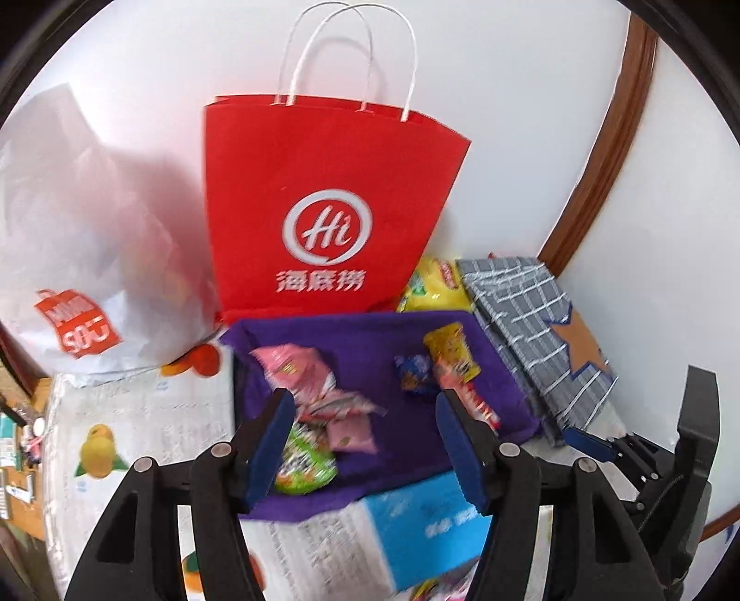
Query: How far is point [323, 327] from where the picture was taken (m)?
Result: About 0.346 m
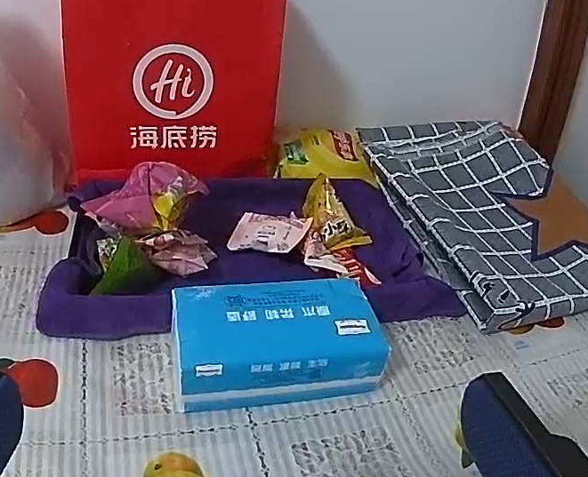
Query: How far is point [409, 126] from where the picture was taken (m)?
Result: About 0.733 m
